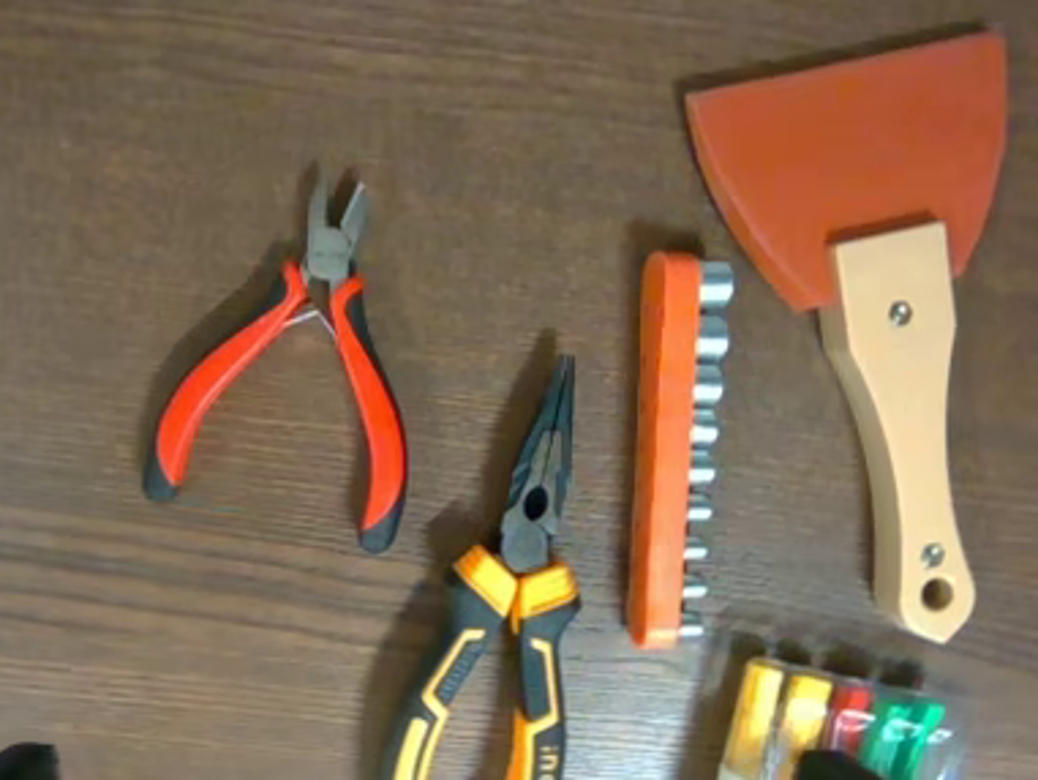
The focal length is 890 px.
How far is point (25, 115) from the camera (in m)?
0.263
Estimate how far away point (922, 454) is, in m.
0.270
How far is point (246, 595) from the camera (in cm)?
28.3
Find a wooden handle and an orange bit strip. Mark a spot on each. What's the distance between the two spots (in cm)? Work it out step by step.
Wooden handle: at (873, 282), depth ≈ 26.3 cm
Orange bit strip: at (674, 443), depth ≈ 26.6 cm
Gap across the image ≈ 7.6 cm
Depth gap = 26.6 - 26.3 = 0.3 cm
Distance = sqrt(gap across the image^2 + depth gap^2) = sqrt(7.6^2 + 0.3^2) = 7.6 cm
